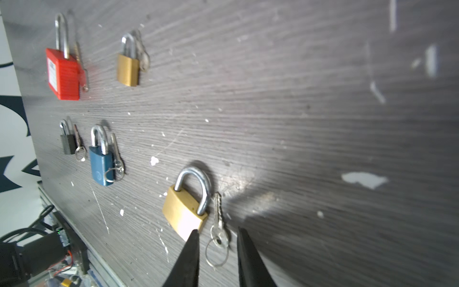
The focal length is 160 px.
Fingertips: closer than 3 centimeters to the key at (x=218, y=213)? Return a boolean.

true

